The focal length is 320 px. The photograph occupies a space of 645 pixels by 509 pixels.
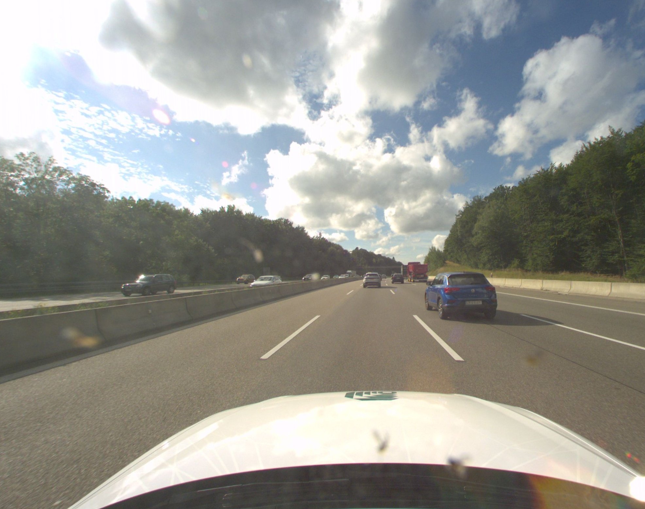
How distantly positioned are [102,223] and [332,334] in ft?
211

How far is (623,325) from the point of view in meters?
7.23

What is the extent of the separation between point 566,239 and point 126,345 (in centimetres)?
6749

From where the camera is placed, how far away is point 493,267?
7269 centimetres

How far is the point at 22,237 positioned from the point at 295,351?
128 ft

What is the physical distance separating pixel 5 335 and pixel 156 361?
2.59 metres

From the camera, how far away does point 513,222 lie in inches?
2717

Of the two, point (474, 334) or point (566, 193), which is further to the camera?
point (566, 193)

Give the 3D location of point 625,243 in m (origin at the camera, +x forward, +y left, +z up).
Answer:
(40.06, -43.99, 1.72)

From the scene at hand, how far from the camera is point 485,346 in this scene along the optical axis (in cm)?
594

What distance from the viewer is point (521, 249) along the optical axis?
64.3 m

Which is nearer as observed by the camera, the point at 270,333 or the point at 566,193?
the point at 270,333

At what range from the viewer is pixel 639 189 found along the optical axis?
44.3m

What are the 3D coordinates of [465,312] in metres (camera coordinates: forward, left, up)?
(8.08, -3.95, -1.57)

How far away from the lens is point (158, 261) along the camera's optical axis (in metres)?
50.9

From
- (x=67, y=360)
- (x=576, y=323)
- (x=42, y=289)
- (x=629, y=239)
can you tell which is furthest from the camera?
(x=629, y=239)

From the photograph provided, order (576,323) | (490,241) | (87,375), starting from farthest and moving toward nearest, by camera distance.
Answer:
1. (490,241)
2. (576,323)
3. (87,375)

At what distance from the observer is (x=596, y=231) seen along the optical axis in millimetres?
45276

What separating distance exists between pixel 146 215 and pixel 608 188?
2678 inches

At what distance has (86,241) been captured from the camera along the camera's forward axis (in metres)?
44.5

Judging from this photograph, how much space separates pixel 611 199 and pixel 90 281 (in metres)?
70.1

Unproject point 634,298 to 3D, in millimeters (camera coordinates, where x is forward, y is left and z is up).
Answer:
(12916, -14779, -2049)
